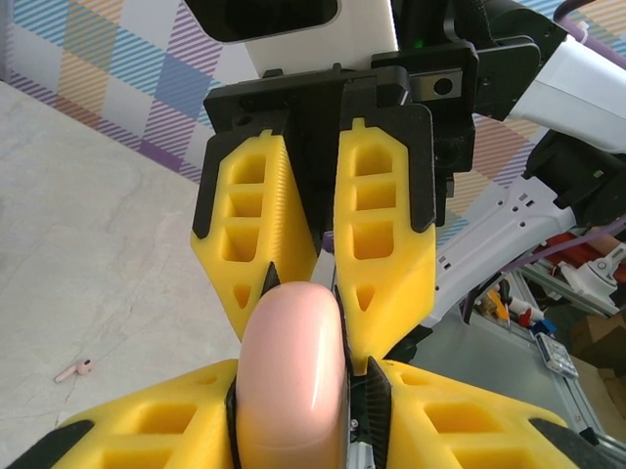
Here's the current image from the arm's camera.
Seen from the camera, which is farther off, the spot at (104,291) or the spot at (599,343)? the spot at (599,343)
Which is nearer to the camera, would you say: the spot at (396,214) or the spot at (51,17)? the spot at (396,214)
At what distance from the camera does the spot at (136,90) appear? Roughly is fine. 71cm
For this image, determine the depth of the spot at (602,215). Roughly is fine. 37cm
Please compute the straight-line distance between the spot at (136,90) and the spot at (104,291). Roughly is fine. 43cm
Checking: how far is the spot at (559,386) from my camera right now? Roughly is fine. 77cm
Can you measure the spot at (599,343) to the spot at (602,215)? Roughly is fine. 257cm
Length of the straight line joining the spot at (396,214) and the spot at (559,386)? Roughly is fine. 89cm
